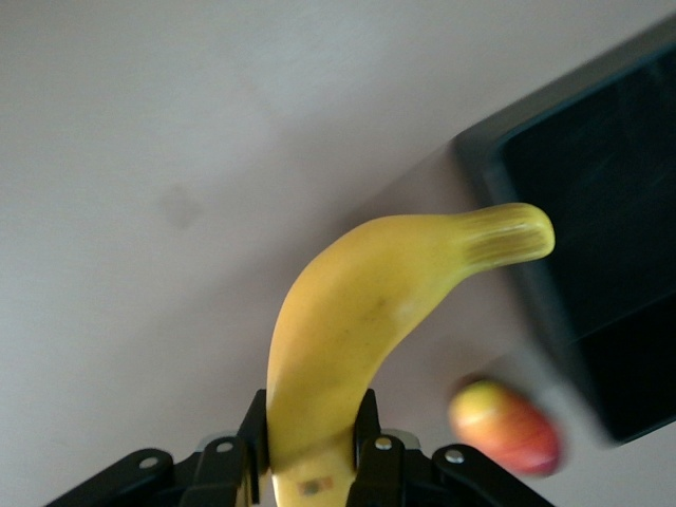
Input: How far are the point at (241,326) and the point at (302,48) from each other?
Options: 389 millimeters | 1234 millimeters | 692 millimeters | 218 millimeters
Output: 218 millimeters
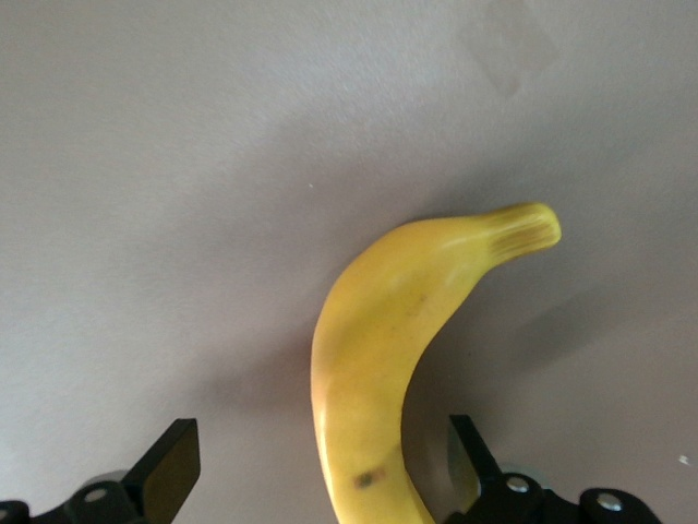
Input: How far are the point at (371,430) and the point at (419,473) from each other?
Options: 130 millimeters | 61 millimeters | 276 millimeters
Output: 61 millimeters
